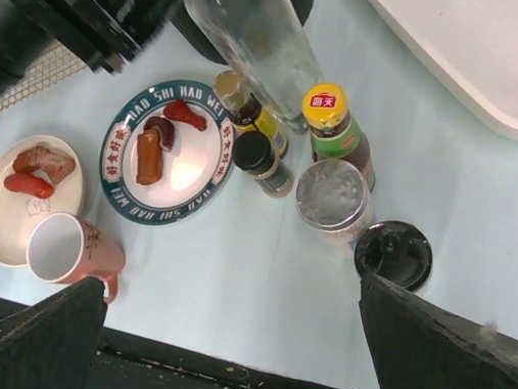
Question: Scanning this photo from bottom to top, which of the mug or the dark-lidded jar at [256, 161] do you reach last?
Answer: the dark-lidded jar

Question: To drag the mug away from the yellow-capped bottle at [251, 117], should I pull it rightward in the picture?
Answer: no

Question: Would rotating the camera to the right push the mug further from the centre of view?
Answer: yes

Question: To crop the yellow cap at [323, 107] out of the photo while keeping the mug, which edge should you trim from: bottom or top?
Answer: top

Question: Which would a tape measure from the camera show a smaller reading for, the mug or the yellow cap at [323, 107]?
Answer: the yellow cap

